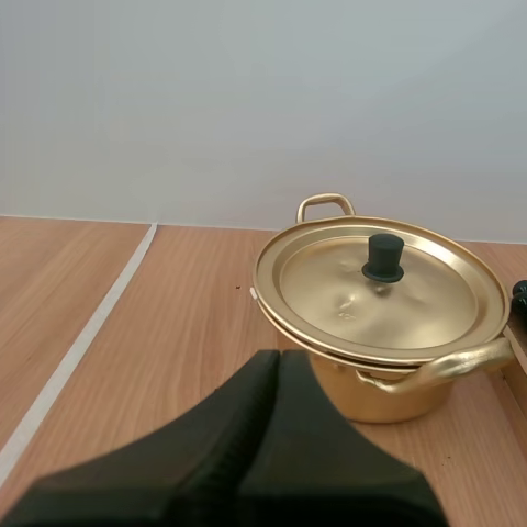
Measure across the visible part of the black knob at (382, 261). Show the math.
Physical span ≈ 3.3 cm
Edges: (382, 233), (382, 282)
Span in the image = 282 − 233 = 49 px
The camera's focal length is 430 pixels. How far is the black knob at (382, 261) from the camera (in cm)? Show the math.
Distance = focal length × physical span / span in the image = 430 × 3.3 / 49 = 29.0 cm
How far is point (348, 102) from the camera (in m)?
0.432
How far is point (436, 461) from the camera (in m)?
0.259
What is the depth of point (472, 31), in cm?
40.0
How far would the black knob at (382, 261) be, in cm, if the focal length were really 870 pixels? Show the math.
Distance = focal length × physical span / span in the image = 870 × 3.3 / 49 = 58.6 cm
